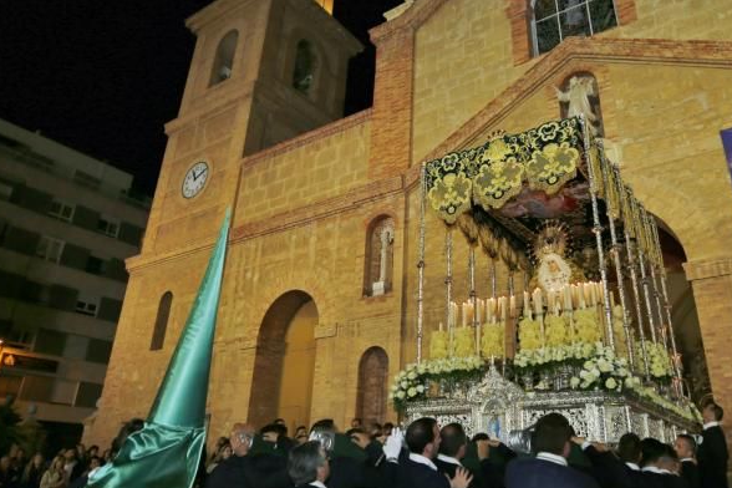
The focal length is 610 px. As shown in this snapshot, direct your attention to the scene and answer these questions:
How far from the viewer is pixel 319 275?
48.9 feet

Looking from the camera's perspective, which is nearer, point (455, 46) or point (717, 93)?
point (717, 93)

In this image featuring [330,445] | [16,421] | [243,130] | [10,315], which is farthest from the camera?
[10,315]

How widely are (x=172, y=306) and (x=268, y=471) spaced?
44.7 ft

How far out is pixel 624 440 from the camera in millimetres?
4990

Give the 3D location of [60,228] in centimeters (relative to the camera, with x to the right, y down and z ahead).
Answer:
(-1670, -93, 3594)

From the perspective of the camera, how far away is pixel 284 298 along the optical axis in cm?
1566

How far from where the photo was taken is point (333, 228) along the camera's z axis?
1520 centimetres

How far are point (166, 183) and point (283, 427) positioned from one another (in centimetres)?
1452

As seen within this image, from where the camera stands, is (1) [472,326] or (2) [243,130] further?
(2) [243,130]

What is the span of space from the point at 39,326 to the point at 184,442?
33.9m

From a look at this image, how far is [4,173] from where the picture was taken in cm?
3492

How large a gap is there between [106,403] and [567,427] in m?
16.4

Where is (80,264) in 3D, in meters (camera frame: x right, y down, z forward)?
(-15.66, 1.07, 36.05)

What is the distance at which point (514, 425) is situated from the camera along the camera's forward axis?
8.18m

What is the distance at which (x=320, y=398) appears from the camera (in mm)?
13408

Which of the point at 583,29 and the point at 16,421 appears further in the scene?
the point at 16,421

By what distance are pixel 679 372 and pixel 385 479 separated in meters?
7.68

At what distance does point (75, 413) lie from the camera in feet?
108

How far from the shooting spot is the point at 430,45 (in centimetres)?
1577

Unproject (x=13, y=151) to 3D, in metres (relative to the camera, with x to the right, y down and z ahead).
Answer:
(-19.01, -5.12, 35.44)

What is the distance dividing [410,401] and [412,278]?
166 inches

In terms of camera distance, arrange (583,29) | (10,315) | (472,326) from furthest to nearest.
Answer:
(10,315) > (583,29) > (472,326)
